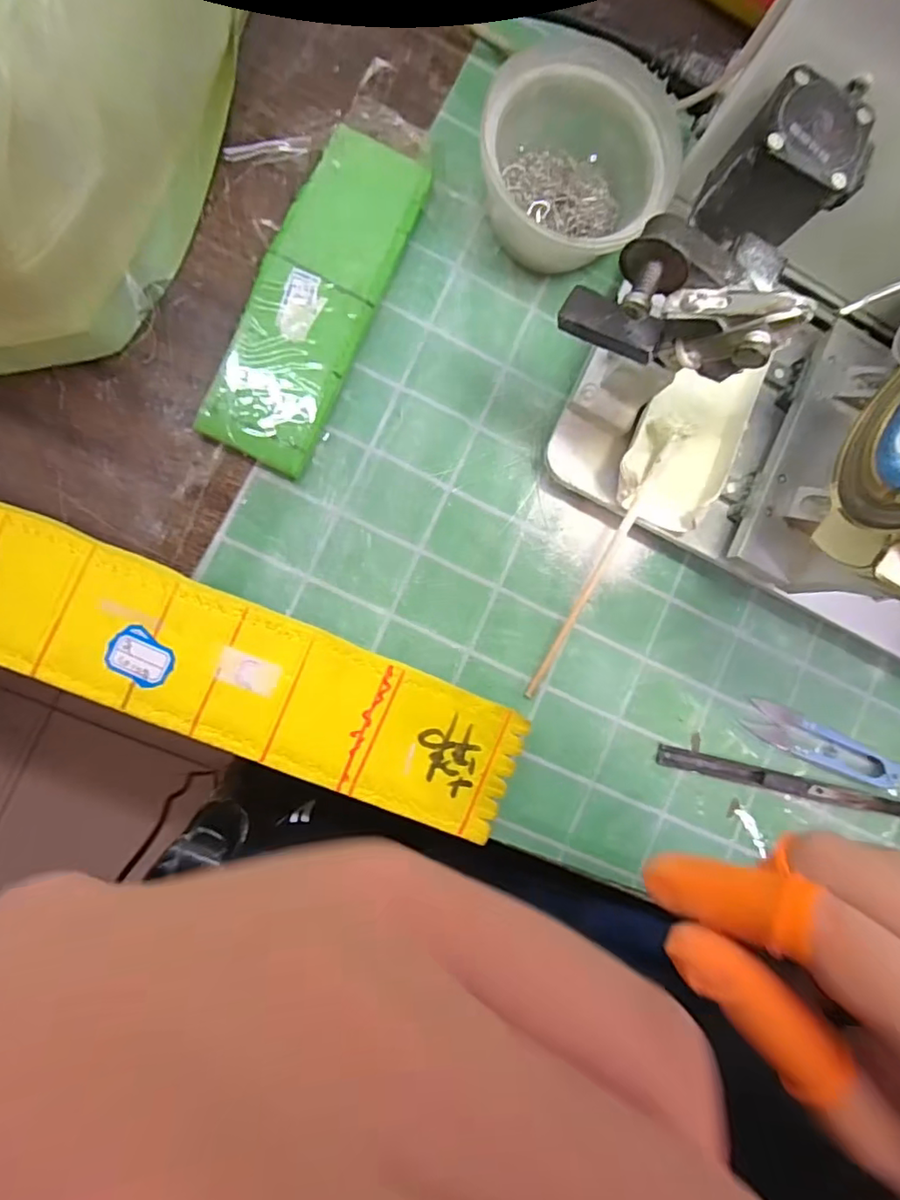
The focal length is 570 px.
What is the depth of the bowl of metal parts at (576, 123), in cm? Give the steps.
Edges: (575, 34), (575, 271)
Physical size ~ 12.5 cm
Apparent size = 271 - 34 = 237 px
Distance from the camera = focal length * physical size / apparent size = 570 * 12.5 / 237 = 30.1 cm
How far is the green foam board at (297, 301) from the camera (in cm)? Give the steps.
Edges: (384, 144), (242, 455)
Physical size ~ 17.8 cm
Apparent size = sqrt((384 - 242)**2 + (455 - 144)**2) = 342 px
Distance from the camera = focal length * physical size / apparent size = 570 * 17.8 / 342 = 29.7 cm
